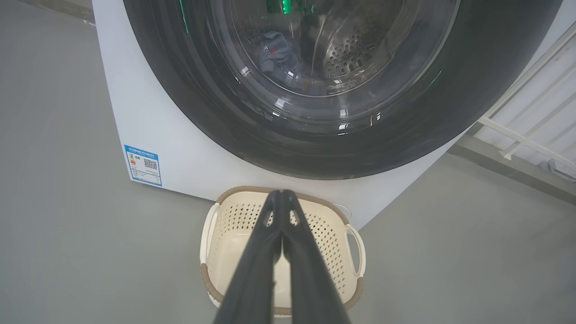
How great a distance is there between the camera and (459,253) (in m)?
0.667

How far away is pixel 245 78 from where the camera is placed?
0.319 m

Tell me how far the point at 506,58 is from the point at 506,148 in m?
1.289

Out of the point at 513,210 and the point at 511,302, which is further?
the point at 513,210

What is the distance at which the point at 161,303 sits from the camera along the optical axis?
0.362m

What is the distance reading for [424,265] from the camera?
0.593 m

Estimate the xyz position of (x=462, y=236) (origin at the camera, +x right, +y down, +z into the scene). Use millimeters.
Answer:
(593, 272, 730)

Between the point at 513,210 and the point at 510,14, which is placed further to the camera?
the point at 513,210

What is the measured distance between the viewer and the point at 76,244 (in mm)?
376

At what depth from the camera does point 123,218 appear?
1.428 feet

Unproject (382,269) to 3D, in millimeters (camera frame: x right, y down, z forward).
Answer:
(235, 282, 544)

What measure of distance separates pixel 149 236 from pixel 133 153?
167 mm

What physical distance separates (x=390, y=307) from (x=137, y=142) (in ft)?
2.057

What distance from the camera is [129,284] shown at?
1.197 ft

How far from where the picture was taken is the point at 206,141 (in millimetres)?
385

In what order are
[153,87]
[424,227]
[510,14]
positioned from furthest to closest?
[424,227], [153,87], [510,14]

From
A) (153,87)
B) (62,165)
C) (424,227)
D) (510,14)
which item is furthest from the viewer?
(424,227)

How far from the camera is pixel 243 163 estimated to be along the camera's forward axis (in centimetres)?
41.8

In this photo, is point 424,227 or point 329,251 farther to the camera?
point 424,227

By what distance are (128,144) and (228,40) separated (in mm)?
279

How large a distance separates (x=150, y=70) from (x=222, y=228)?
1.051ft

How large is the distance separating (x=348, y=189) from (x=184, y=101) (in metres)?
0.342

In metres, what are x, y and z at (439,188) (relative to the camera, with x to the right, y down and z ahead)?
(0.627, 0.134, 0.901)
